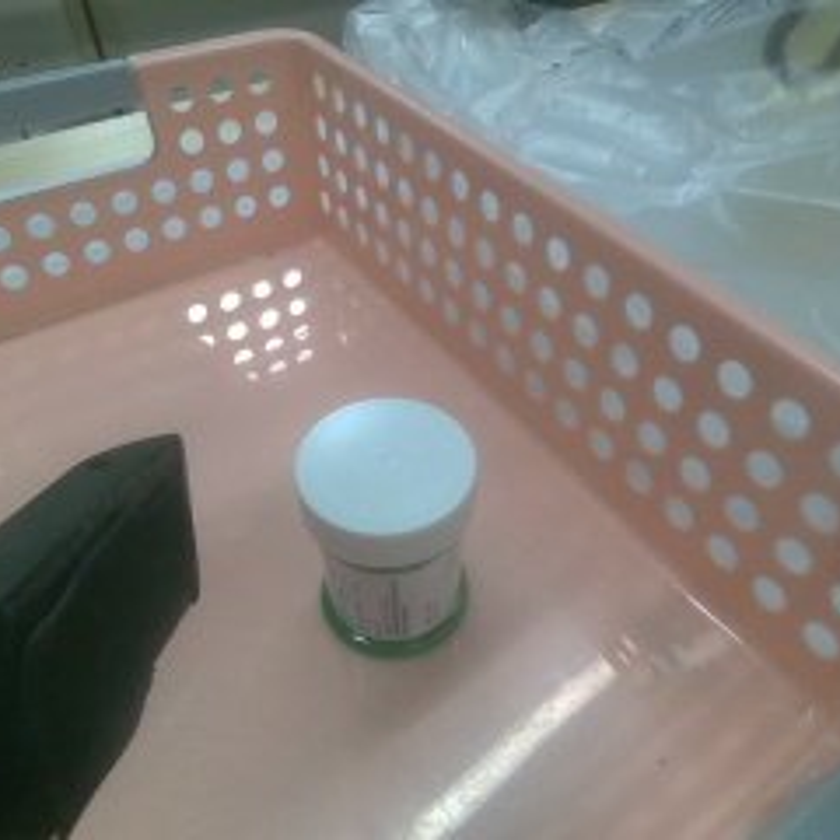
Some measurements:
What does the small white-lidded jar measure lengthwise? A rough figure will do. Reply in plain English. Roughly 7 cm.
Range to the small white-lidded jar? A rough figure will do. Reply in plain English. I'd estimate 17 cm.
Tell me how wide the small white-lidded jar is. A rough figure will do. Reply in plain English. 3 cm, roughly.
